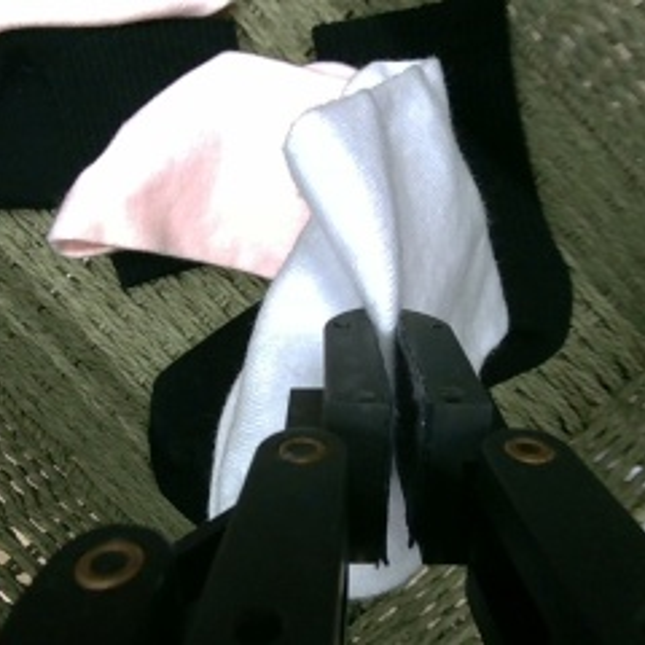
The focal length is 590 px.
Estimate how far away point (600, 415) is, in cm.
23.4
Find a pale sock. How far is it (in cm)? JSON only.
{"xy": [391, 253], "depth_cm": 11.4}
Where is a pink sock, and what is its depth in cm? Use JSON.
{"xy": [184, 194], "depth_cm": 21.2}
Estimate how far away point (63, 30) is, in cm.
21.4
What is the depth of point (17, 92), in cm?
22.1
